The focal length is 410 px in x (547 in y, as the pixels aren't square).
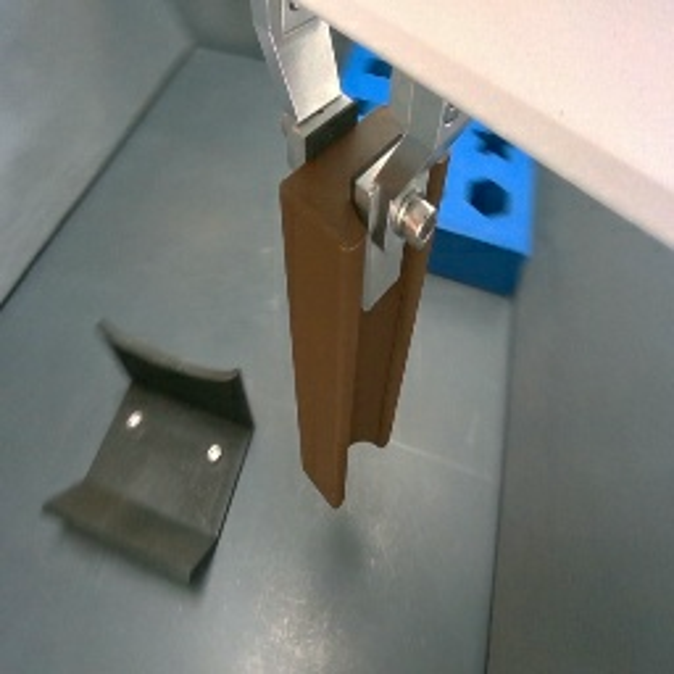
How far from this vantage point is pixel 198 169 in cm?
50.2

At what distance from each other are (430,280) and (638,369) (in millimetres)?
190

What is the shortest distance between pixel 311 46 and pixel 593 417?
0.287m

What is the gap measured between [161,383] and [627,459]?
1.137 feet

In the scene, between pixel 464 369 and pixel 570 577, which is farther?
pixel 464 369

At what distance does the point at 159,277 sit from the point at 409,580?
32.5 centimetres

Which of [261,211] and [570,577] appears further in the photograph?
[261,211]

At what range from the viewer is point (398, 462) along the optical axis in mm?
344

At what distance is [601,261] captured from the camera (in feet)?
1.146

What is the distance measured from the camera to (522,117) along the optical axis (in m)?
0.069

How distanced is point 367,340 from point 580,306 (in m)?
0.262

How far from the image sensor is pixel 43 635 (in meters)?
0.291

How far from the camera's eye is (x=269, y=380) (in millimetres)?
378

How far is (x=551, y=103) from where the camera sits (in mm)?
66

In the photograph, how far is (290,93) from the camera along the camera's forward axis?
11.8 centimetres

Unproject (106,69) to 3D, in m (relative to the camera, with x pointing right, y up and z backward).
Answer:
(-0.286, 0.257, -0.522)

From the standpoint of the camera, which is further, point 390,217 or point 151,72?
point 151,72

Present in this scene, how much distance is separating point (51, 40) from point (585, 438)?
634mm

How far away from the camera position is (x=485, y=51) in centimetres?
7.0

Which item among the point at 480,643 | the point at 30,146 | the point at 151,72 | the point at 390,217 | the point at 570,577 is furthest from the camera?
the point at 151,72

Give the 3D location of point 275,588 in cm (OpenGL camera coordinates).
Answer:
(-4.0, -14.0, -30.3)

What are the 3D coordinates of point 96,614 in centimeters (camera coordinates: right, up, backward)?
(-17.0, -15.2, -29.6)

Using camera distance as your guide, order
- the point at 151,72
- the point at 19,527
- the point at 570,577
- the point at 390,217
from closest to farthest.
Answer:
the point at 390,217 < the point at 570,577 < the point at 19,527 < the point at 151,72
